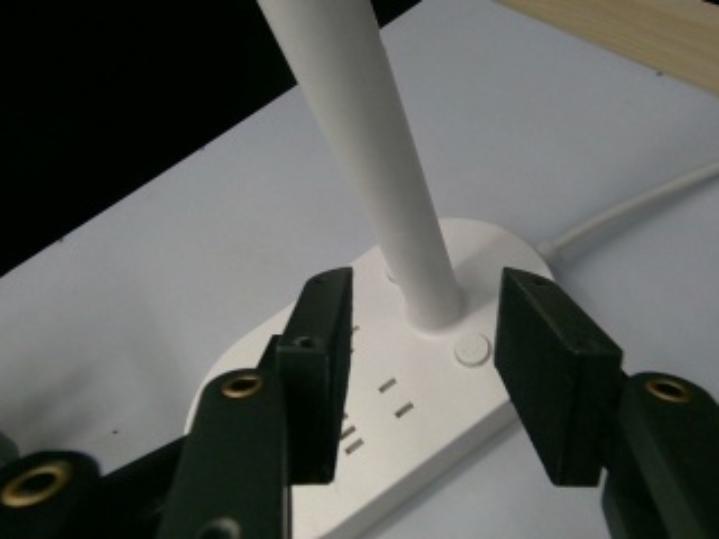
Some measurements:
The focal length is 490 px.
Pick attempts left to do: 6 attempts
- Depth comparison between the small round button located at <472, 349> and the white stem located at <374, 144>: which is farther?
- the small round button
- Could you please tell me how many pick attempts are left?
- 6 attempts
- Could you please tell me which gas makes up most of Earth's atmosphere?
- Nitrogen
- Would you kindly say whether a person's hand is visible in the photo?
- No, there is no hand in view.
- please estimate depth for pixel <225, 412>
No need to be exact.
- 6 centimeters
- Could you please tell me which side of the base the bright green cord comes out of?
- The cord is actually white, and it comes out on the right side.
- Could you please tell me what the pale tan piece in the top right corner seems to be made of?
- It seems to be wood.
